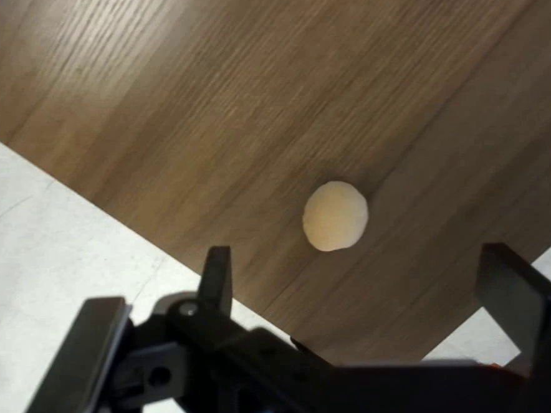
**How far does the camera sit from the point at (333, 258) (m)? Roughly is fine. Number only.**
0.39

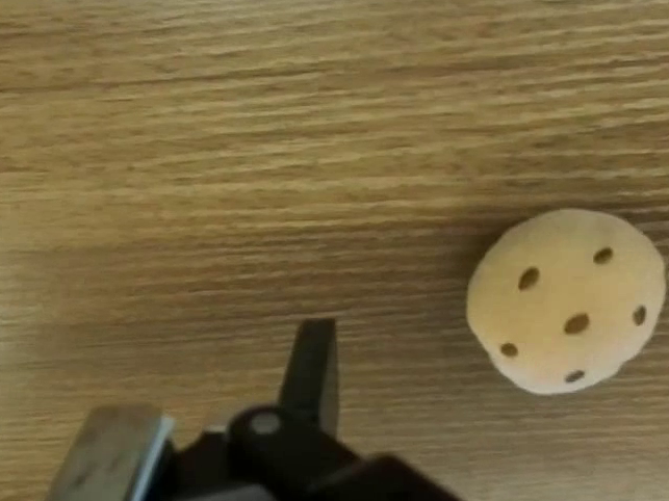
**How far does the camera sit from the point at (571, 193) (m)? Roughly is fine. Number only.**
0.22

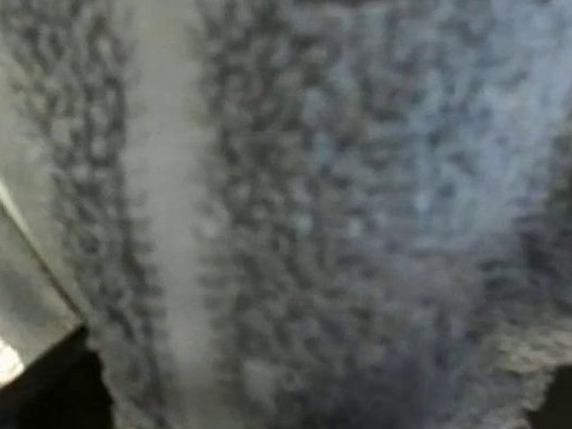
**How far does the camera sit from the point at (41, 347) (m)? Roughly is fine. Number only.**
0.14

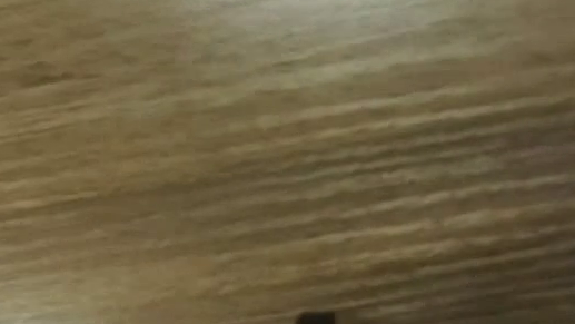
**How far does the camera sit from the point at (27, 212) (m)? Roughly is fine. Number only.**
0.18

